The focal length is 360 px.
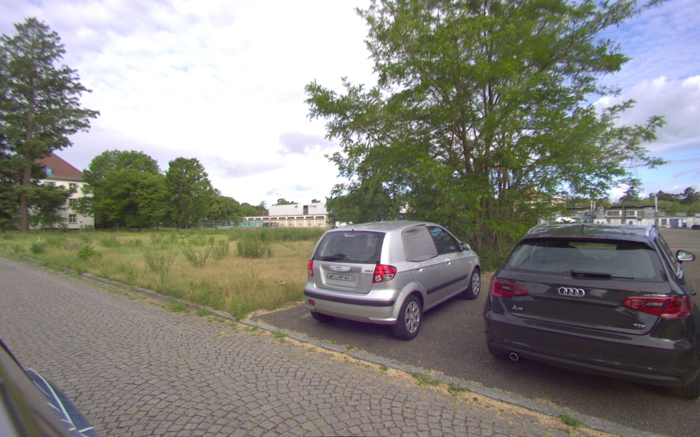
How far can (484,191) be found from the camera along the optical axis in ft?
27.6

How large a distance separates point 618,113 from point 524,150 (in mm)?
2055

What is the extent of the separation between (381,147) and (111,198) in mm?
68949

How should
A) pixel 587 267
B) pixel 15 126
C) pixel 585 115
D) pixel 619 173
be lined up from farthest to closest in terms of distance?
pixel 15 126, pixel 619 173, pixel 585 115, pixel 587 267

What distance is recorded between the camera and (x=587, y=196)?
10652 millimetres

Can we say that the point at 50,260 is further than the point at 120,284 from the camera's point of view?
Yes

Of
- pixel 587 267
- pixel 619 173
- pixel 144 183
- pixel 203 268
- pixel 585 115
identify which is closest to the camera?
pixel 587 267

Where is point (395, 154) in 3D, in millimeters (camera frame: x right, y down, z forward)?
(1228, -1453, 8700)

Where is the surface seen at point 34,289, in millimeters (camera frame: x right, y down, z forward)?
(-7182, 1625, 8426)

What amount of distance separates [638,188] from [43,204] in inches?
2514

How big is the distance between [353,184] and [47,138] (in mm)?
58407

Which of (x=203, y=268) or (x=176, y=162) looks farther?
(x=176, y=162)

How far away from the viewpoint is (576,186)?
37.5ft

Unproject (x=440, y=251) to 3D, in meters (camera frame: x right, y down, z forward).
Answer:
(1.44, 0.51, 5.47)

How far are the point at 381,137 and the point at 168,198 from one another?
5474 cm

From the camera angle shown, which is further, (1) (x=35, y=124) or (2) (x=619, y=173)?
(1) (x=35, y=124)

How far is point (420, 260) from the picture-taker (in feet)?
15.9

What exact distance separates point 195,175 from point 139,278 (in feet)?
165

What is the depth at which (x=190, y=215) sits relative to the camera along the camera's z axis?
6081 cm

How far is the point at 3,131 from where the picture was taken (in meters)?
47.2

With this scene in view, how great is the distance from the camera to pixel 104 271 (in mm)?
10594

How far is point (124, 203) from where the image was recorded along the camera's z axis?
60814 mm

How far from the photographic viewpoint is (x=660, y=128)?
9.09m
